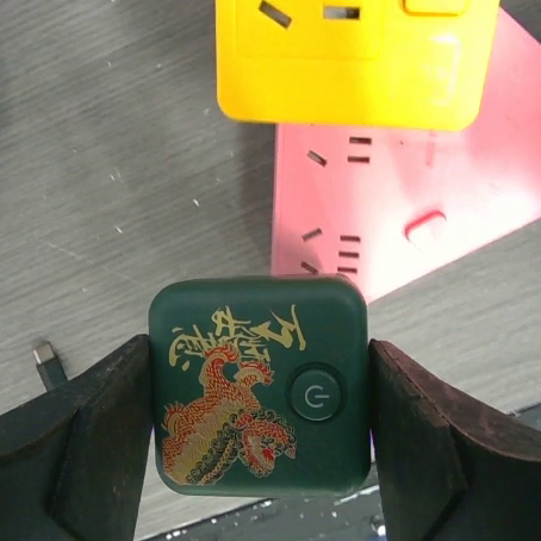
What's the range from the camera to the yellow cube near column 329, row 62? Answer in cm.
10.9 cm

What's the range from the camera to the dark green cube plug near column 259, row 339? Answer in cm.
12.6 cm

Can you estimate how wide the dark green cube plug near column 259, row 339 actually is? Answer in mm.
54 mm

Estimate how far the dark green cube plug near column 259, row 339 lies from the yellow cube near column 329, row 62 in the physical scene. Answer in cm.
6.5 cm

